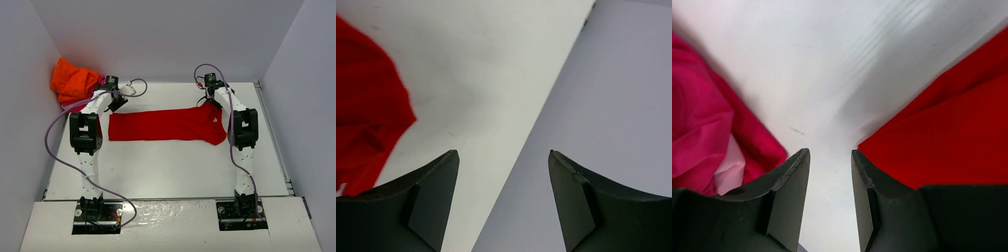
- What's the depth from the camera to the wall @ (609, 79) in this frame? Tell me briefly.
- The wall @ (609, 79) sits about 35.1 cm away.
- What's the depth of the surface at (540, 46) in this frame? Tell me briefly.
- The surface at (540, 46) sits about 26.3 cm away.
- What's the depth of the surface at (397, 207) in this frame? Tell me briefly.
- The surface at (397, 207) sits about 6.6 cm away.
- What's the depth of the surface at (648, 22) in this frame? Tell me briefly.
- The surface at (648, 22) sits about 32.7 cm away.
